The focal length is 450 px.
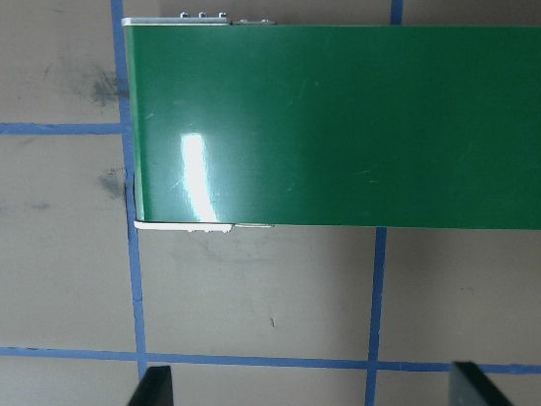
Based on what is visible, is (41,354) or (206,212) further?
(41,354)

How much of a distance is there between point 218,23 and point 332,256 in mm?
234

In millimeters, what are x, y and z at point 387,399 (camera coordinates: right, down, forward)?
(123, 207, 474)

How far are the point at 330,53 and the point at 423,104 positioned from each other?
8.0 centimetres

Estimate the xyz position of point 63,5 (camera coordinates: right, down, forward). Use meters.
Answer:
(-0.184, -0.175, 0.404)

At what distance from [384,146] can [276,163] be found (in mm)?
84

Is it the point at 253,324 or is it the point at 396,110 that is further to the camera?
the point at 253,324

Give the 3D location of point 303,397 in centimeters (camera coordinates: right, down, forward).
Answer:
(3.5, 20.6, 47.9)

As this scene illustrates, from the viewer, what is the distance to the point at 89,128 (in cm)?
42.8

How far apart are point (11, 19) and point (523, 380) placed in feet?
1.983

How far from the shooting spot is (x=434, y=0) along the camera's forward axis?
1.265 feet

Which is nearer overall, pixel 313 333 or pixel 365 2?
pixel 365 2

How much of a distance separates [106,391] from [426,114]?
42.9 cm

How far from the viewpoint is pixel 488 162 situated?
1.141ft

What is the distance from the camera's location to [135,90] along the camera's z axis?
351mm

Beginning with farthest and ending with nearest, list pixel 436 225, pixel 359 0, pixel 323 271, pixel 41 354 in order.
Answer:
1. pixel 41 354
2. pixel 323 271
3. pixel 359 0
4. pixel 436 225

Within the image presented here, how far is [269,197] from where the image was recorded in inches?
14.23

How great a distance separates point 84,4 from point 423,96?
30.1 cm

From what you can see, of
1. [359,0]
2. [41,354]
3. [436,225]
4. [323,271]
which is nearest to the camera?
[436,225]

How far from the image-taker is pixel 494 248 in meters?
0.431

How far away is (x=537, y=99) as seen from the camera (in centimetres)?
33.7

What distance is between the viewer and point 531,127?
1.120 ft

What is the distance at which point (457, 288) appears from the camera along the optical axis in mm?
442
